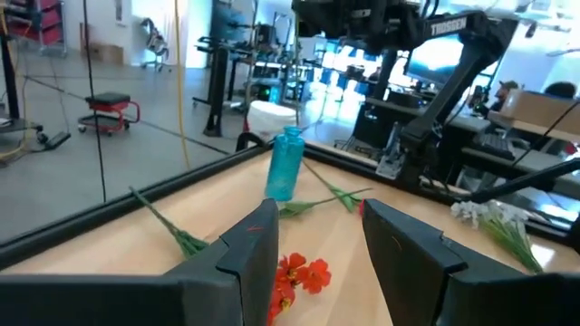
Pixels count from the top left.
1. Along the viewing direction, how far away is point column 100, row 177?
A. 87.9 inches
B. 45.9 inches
A
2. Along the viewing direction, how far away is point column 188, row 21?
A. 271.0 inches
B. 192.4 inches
B
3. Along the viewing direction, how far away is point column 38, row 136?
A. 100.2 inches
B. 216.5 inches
A
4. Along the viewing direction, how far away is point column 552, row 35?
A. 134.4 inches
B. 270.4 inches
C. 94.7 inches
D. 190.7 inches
A
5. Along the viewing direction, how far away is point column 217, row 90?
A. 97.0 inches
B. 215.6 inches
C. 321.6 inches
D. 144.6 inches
D
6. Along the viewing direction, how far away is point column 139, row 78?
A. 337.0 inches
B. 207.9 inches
B
